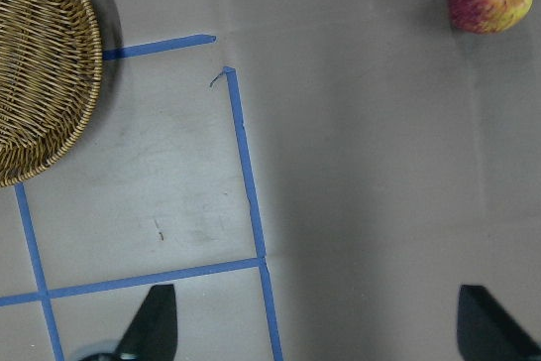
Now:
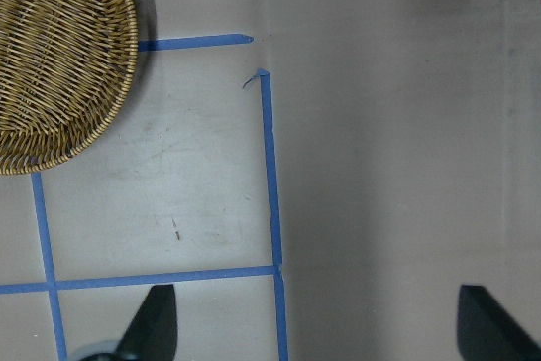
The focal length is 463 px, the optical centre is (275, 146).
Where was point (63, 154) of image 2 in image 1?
[41, 164]
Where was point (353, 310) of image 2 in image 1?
[340, 296]
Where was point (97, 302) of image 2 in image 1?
[89, 308]
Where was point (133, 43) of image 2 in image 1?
[97, 51]
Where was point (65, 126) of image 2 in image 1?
[42, 138]
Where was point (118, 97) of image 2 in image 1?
[88, 105]
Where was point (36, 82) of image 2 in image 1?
[11, 99]
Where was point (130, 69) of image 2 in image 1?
[96, 77]
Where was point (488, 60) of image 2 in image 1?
[448, 37]
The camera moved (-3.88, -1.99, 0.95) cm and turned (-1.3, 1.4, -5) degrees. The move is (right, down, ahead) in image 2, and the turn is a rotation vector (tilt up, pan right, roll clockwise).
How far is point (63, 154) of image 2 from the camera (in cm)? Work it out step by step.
Same point in image 1: (41, 164)
Lens distortion: small
Without the rotation = (41, 164) rotated by (1.3, -1.4, 5) degrees = (26, 132)
Parallax in x = 26 - 63 = -37 px
Pixels from centre = 26 - 275 = -249 px
Depth = (focal length * move right - pixels from centre * move ahead) / parallax = (463 * (-3.88) - (-249) * 0.95) / (-37) = (-1796.44 - (-236.55)) / (-37) = -1559.89 / (-37) = 42.2 cm
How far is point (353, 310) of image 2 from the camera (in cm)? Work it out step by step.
Same point in image 1: (340, 296)
Lens distortion: small
Without the rotation = (340, 296) rotated by (1.3, -1.4, 5) degrees = (315, 289)
Parallax in x = 315 - 353 = -38 px
Pixels from centre = 315 - 275 = 40 px
Depth = (focal length * move right - pixels from centre * move ahead) / parallax = (463 * (-3.88) - 40 * 0.95) / (-38) = (-1796.44 - 38) / (-38) = -1834.44 / (-38) = 48.3 cm
